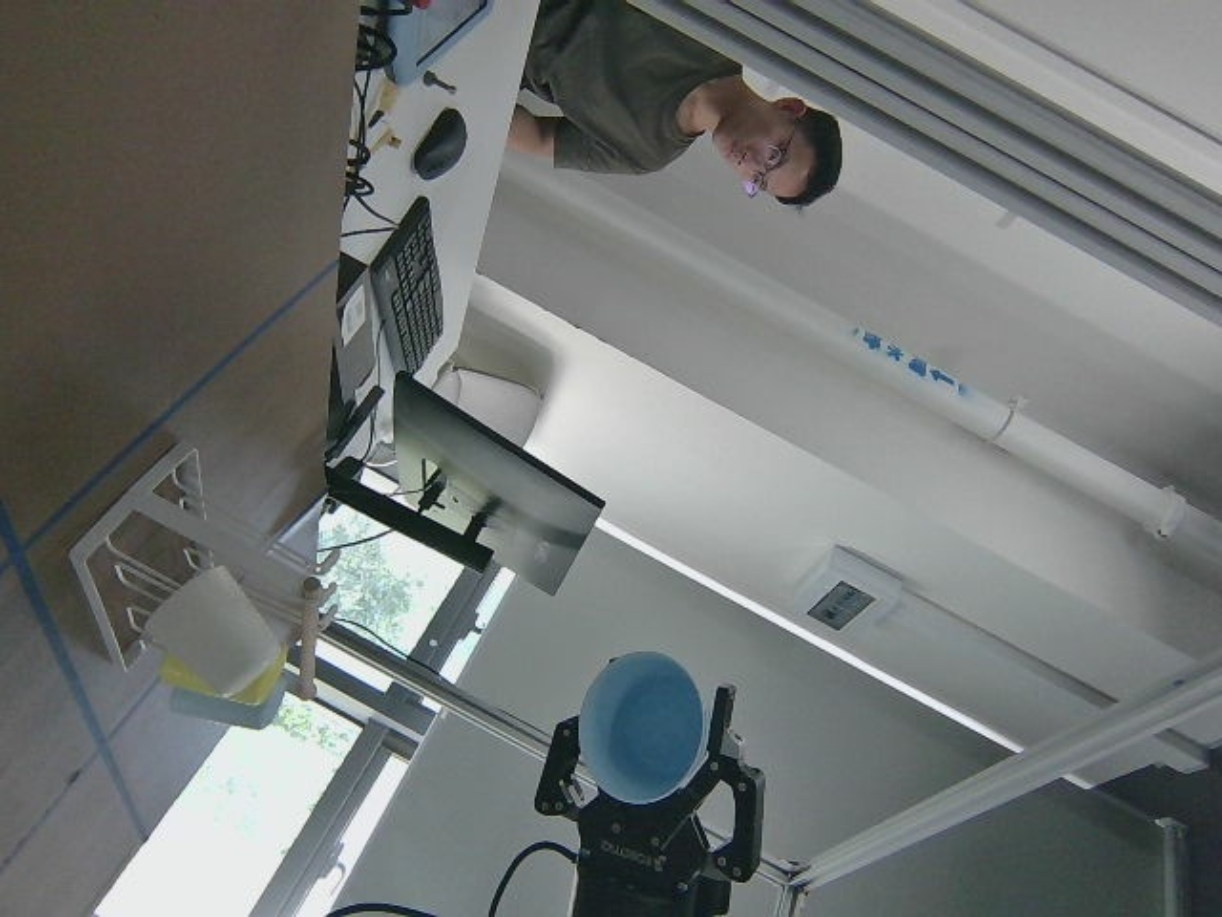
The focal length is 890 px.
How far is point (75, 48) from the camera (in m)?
0.449
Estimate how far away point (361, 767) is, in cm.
265.3
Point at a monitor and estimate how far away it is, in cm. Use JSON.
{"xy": [478, 482], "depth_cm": 125.8}
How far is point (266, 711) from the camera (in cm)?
81.4
